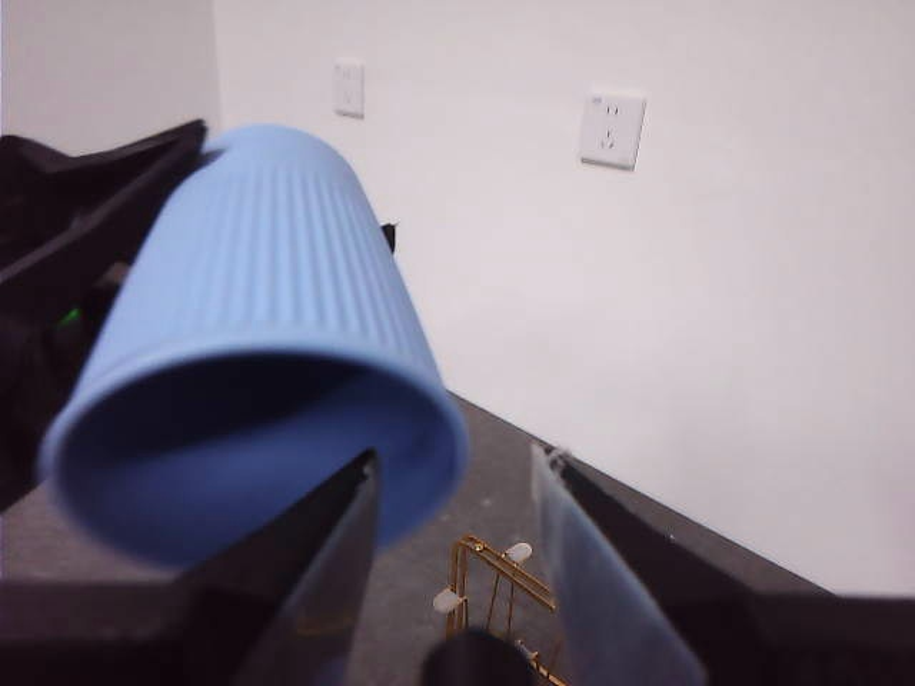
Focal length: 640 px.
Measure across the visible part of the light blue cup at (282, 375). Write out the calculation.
Actual size ~ 7.7 cm
Edges: (120, 293), (462, 467)
Size in pixels = sqrt((462 - 120)**2 + (467 - 293)**2) = 384 px
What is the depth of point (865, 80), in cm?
63.4
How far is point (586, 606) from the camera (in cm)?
10.1
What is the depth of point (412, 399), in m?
0.158
